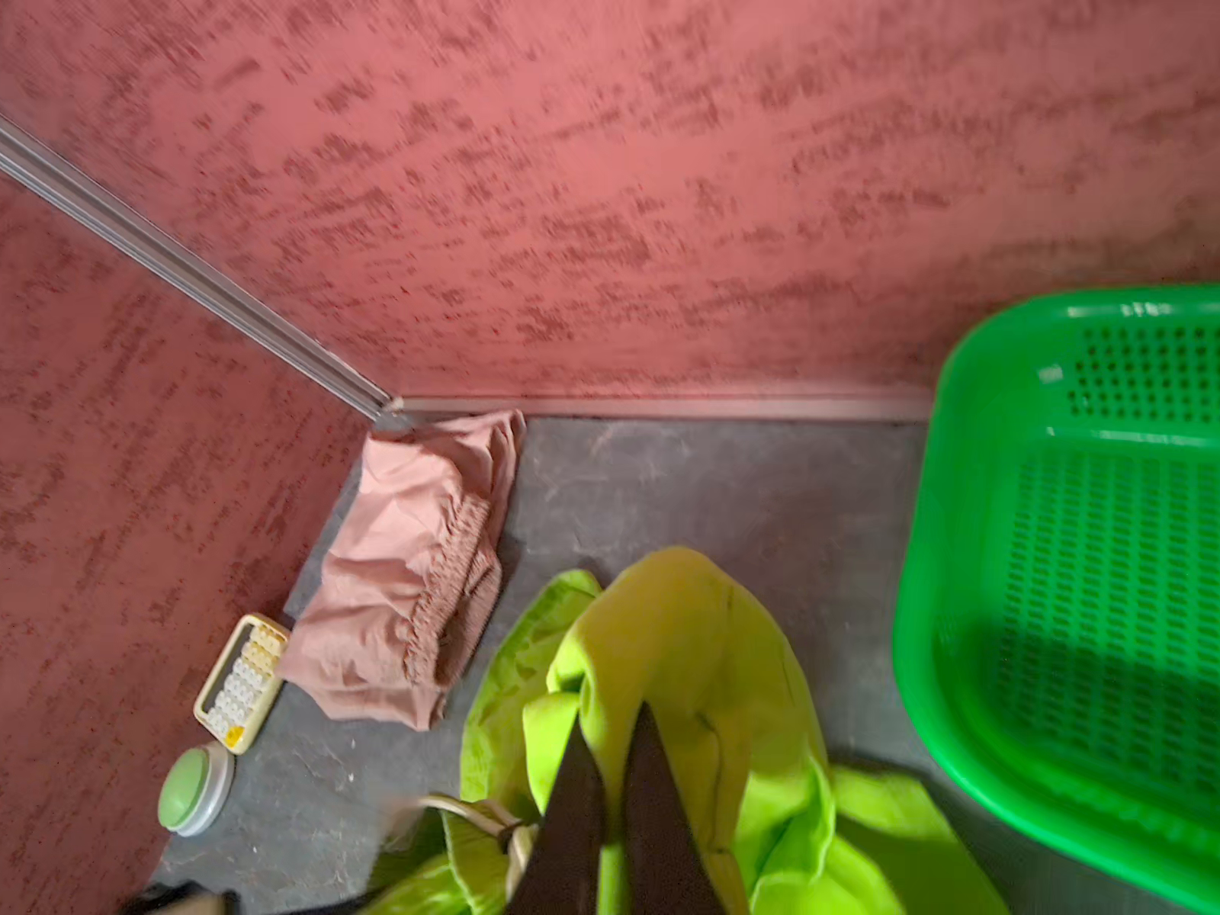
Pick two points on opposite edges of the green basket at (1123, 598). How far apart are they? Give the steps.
True size ≈ 26.6 cm
Edge pixels: (1119, 290), (1119, 876)
Apparent size = 876 - 290 = 586 px
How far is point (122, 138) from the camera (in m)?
0.463
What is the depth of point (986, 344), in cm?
31.2
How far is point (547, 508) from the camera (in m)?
0.550
